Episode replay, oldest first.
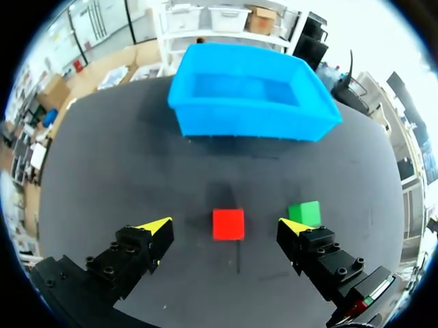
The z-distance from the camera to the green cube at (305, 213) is 5.6 inches.
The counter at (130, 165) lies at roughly 6.7 inches from the camera.
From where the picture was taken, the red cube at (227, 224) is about 5.2 inches away.
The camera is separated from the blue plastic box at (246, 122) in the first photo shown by 6.7 inches.
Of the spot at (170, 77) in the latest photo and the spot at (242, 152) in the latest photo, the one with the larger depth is the spot at (170, 77) in the latest photo.
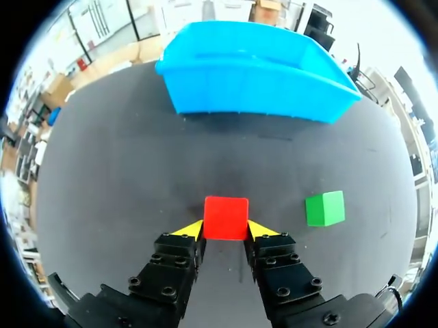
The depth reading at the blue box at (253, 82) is 4.5 inches.
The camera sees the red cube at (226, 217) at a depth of 3.8 inches.
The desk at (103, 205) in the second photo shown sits 4.6 inches from the camera.
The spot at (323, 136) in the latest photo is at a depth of 6.3 inches.
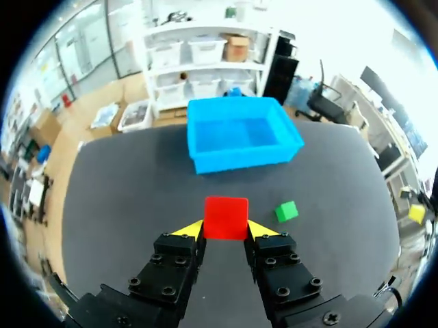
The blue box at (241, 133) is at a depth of 14.1 inches.
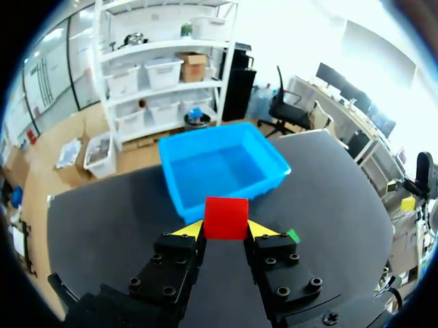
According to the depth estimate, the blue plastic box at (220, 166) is 13.4 inches from the camera.
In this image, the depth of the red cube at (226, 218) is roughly 4.1 inches.
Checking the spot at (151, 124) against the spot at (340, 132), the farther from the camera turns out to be the spot at (340, 132).
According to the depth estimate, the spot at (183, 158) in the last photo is 13.0 inches from the camera.
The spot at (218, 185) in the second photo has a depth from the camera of 5.2 inches.
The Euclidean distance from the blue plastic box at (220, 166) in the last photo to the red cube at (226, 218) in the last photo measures 9.4 inches.
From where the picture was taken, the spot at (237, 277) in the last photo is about 7.6 inches away.
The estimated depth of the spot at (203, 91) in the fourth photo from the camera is 55.3 inches.
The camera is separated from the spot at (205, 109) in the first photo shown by 5.6 inches.
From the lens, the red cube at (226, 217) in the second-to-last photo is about 4.1 inches away.
